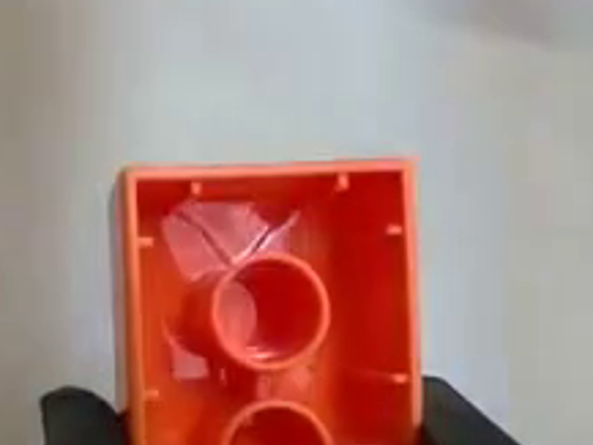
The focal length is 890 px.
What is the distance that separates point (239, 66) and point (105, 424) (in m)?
0.154

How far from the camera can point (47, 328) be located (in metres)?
0.203

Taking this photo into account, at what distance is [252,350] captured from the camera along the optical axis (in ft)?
0.300

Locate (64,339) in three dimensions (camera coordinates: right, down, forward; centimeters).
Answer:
(-5.5, 2.8, 20.3)

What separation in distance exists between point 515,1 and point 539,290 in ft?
0.258

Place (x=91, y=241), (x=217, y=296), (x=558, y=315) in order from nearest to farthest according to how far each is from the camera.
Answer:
1. (x=217, y=296)
2. (x=91, y=241)
3. (x=558, y=315)

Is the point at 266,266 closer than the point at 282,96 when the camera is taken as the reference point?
Yes

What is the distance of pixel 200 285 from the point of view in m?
0.092

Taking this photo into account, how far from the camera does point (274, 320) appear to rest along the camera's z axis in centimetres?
9.4

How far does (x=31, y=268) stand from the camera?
20.6cm

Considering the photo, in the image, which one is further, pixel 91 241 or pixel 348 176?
pixel 91 241

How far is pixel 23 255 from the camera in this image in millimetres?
206

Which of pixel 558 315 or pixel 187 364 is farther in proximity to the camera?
pixel 558 315

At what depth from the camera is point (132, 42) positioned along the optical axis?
0.748ft

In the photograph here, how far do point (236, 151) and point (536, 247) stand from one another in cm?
7.8

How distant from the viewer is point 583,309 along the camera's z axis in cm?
23.4

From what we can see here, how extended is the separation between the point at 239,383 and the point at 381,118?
154 mm

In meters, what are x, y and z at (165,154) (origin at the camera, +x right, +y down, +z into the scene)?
(-0.033, -0.017, 0.221)

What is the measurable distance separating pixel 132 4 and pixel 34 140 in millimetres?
45

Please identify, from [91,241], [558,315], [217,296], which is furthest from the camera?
[558,315]

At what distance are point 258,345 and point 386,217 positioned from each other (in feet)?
0.062

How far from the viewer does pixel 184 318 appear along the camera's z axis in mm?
91

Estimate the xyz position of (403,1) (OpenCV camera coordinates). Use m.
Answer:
(0.026, -0.058, 0.248)
